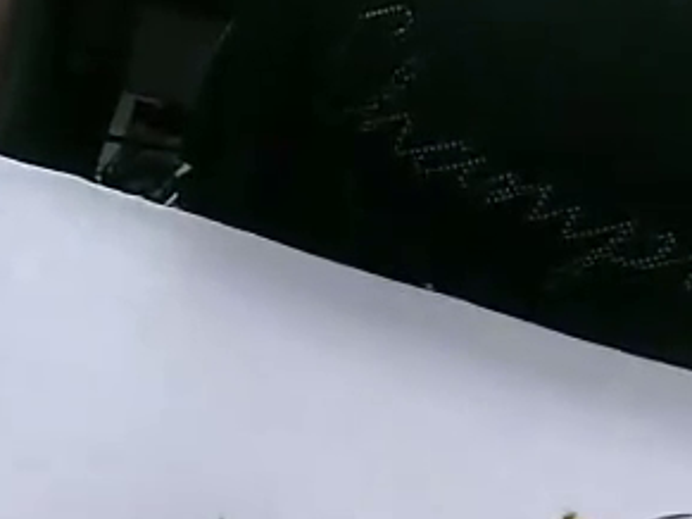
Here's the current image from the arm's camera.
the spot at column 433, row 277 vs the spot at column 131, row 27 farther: the spot at column 131, row 27
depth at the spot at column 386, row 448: 39.2 centimetres
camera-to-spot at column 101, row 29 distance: 174.3 centimetres
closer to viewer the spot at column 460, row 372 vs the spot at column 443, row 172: the spot at column 460, row 372
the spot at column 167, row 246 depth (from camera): 46.7 centimetres
